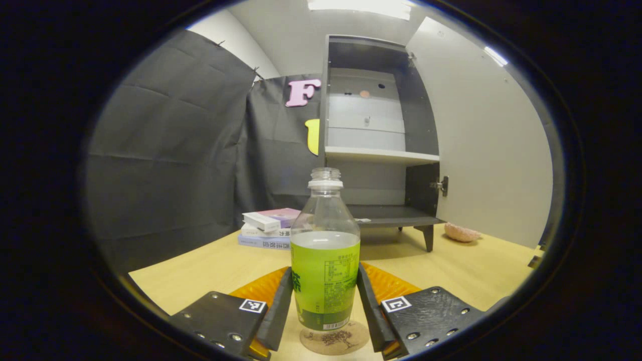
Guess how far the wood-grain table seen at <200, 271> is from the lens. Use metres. 0.255 metres
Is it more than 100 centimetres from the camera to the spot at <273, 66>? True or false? true
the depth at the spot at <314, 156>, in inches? 41.2 inches
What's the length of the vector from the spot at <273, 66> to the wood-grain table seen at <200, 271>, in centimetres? 335.2 centimetres
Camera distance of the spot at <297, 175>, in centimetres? 103.0 centimetres
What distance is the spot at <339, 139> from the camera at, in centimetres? 70.7 centimetres
